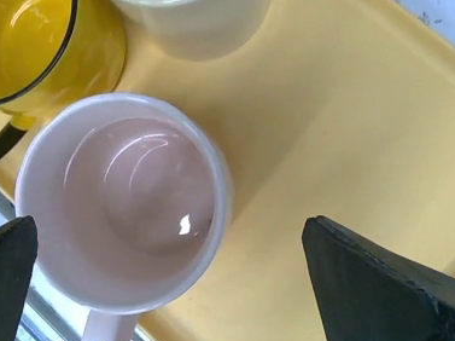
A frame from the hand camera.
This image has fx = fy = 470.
Tell me if the pink cup at (121, 285) is on the right or left side of the gripper as shown in the photo.
left

If only the gripper can move, must it move right to line up with the yellow tray at (349, 116)? Yes or no?
yes

Hey, in this wrist-cam shot, is the yellow tray at (349, 116) down or up from the pink cup at (121, 285)?
up

